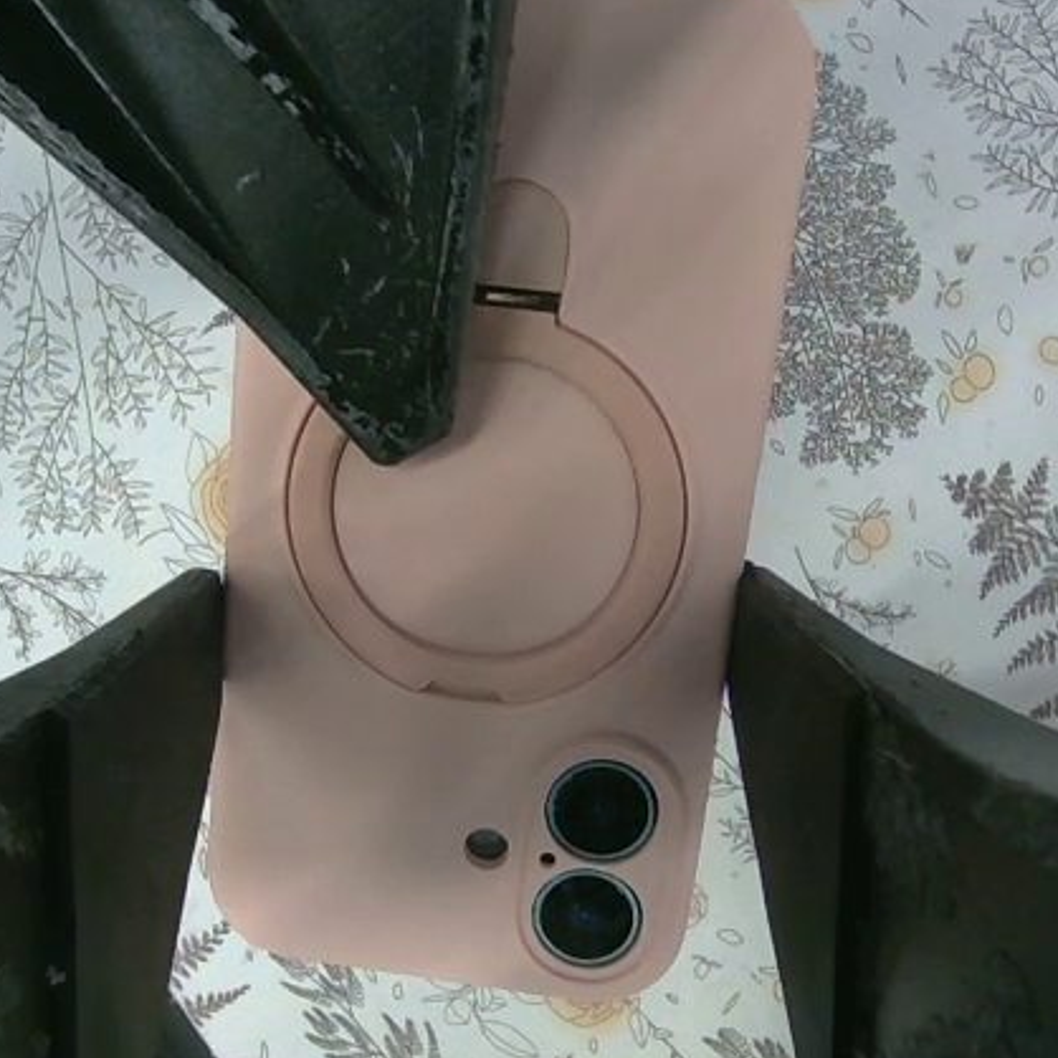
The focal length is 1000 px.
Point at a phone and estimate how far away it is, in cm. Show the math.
Location: (578, 917)
Endpoints: (233, 425), (751, 501)
Apparent span = √((751 − 233)² + (501 − 425)²) = 524 px
True span ≈ 7.4 cm
Depth = focal length × true span ÷ apparent span = 1000 × 7.4 ÷ 524 = 14.1 cm
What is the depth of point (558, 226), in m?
0.14
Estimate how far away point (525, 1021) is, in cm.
31.8
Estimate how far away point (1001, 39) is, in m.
0.30
